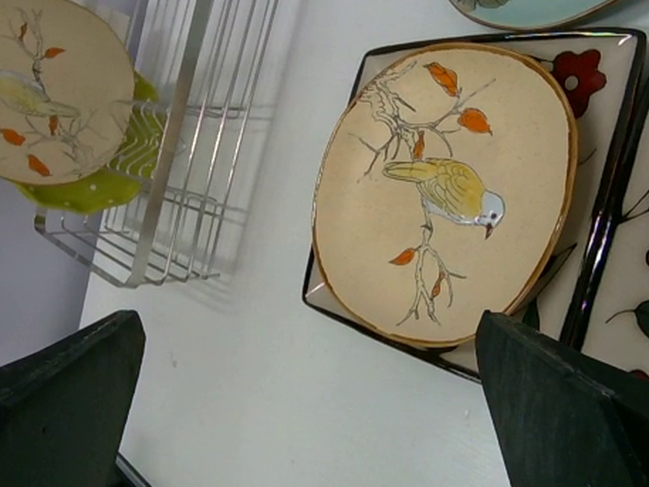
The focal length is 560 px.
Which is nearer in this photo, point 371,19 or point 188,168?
point 371,19

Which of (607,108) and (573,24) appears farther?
(573,24)

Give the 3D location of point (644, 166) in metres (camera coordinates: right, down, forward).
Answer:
(0.163, -0.039, 0.288)

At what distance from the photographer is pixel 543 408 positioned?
10.7 cm

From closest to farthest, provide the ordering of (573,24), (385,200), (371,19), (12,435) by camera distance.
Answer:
(12,435)
(573,24)
(385,200)
(371,19)

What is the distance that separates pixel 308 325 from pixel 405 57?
22.4cm

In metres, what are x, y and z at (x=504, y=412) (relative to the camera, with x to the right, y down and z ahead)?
(0.041, 0.038, 0.127)

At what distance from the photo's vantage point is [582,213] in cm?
30.4

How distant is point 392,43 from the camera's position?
0.45 metres

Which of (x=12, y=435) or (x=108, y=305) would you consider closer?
(x=12, y=435)

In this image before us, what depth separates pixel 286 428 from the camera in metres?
0.47

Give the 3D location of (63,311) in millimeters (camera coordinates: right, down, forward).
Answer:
(-399, 104, 838)

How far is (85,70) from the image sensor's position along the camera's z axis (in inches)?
22.85

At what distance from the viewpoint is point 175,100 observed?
47.0 cm

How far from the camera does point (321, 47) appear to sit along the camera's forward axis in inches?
20.23

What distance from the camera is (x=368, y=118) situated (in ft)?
1.36

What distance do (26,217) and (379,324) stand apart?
62.3 centimetres

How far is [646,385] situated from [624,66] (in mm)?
264

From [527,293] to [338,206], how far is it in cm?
16.6

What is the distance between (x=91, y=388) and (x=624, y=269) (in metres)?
0.27

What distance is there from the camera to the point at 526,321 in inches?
12.63

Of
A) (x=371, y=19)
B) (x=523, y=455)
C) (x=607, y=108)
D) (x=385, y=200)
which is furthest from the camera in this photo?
(x=371, y=19)

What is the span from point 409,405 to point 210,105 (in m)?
0.41
